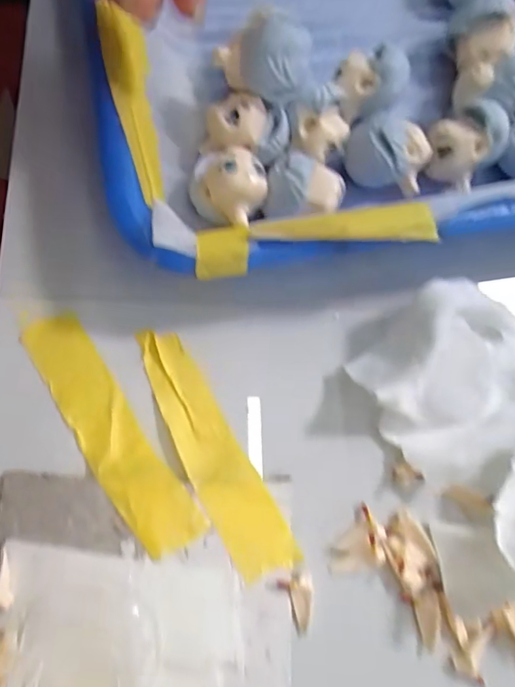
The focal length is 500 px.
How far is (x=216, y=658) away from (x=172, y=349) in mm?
93

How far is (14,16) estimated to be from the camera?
48.2 cm

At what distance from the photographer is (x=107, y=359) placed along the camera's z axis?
0.159m

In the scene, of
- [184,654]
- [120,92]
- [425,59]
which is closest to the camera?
[184,654]

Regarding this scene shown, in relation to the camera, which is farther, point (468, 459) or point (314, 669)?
point (468, 459)

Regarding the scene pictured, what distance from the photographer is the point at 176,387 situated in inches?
6.35

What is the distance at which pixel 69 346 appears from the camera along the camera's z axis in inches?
6.19

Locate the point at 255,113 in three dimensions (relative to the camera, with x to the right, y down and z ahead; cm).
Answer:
(-0.3, -7.4, 16.7)

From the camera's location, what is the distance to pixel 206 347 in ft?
0.549

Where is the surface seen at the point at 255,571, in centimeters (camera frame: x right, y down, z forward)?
(-0.2, 6.9, 14.9)

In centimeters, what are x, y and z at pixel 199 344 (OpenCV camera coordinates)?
(-2.1, 0.1, 16.7)

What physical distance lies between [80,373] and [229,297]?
0.187ft

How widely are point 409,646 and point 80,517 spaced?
106mm

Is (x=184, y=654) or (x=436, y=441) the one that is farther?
(x=436, y=441)

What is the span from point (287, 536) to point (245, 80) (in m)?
0.145

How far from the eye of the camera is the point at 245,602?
0.478ft

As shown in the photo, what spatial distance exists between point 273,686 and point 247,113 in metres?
0.174

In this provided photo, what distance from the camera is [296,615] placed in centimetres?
15.0

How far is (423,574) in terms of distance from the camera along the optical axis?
0.161m

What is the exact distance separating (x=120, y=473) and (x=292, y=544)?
5.7 centimetres

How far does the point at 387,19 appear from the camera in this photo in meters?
0.216

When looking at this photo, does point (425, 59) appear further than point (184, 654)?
Yes

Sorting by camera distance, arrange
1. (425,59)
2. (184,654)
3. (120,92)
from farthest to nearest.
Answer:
(425,59)
(120,92)
(184,654)
